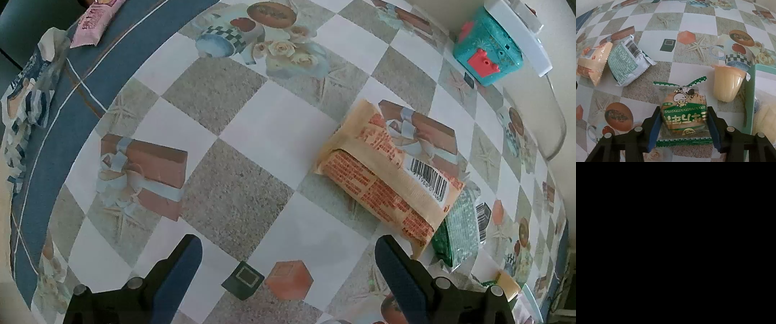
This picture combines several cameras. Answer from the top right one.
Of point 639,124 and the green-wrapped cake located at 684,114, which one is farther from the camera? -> point 639,124
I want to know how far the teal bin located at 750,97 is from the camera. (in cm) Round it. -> 10 centimeters
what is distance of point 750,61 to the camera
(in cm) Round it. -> 14 centimeters
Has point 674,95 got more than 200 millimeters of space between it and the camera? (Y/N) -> N
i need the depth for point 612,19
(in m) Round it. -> 0.22 meters
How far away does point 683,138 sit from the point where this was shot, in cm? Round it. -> 10 centimeters
